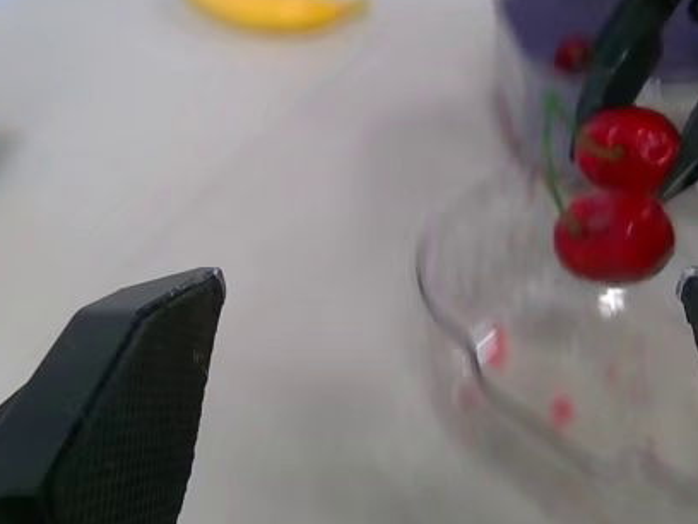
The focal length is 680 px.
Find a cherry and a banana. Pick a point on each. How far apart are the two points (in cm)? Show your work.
Cherry: pixel (613, 235), depth ≈ 18.7 cm
Banana: pixel (243, 4), depth ≈ 55.7 cm
Offset across the image ≈ 26.7 cm
Depth offset = 55.7 - 18.7 = 37.0 cm
Distance = sqrt(offset across the image^2 + depth offset^2) = sqrt(26.7^2 + 37.0^2) = 45.6 cm
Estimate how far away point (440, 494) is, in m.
0.249
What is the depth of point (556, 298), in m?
0.319
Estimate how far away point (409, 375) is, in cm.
28.9
